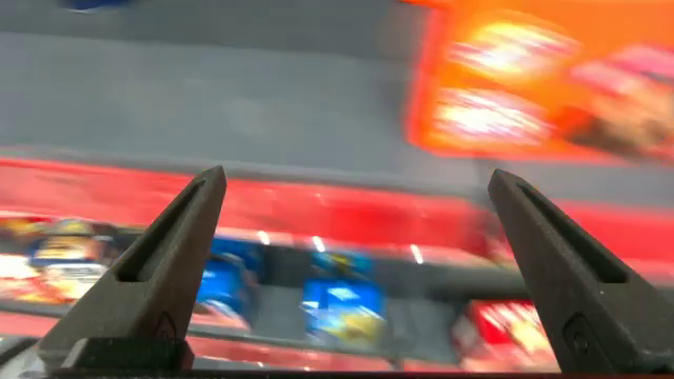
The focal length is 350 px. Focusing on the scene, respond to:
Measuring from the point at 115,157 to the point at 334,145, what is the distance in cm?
14.1

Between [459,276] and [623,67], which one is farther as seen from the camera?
[459,276]

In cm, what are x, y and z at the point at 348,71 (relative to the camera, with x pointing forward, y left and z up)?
(28.1, -1.1, 9.8)

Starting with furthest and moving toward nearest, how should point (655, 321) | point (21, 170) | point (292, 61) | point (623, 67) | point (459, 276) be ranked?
point (459, 276), point (292, 61), point (21, 170), point (623, 67), point (655, 321)

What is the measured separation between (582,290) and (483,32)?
0.439ft

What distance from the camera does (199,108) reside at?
0.249 metres

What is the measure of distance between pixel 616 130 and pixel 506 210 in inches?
5.65

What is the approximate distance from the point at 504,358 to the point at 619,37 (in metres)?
0.436

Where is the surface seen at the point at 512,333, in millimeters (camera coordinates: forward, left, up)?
(452, -236, -189)

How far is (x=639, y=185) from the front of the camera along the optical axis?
211 millimetres

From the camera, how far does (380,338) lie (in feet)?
1.811

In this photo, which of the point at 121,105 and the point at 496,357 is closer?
the point at 121,105

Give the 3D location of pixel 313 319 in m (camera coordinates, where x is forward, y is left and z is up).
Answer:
(0.482, 0.030, -0.181)

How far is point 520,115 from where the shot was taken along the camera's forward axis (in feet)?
0.644

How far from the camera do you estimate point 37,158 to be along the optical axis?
0.215m

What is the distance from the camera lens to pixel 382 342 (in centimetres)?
54.9

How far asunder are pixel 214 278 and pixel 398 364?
1.021ft

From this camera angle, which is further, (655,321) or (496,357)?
(496,357)

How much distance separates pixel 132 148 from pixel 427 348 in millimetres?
508

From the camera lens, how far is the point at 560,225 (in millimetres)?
95

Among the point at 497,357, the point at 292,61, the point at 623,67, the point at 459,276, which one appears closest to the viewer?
the point at 623,67

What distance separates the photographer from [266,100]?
0.841ft

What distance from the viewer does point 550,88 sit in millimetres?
182
